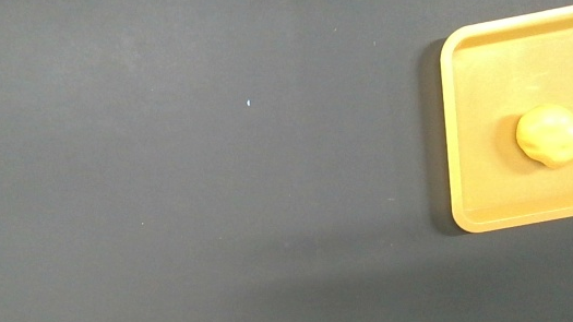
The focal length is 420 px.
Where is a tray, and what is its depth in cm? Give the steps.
Location: (496, 187)
Edges: (509, 17), (525, 224)
Span in the image = √((525 - 509)² + (224 - 17)²) = 208 px
True span ≈ 26.2 cm
Depth = focal length · true span / span in the image = 420 · 26.2 / 208 = 52.9 cm
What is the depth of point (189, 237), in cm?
59.3
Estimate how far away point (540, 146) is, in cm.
52.3
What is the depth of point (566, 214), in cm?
55.5
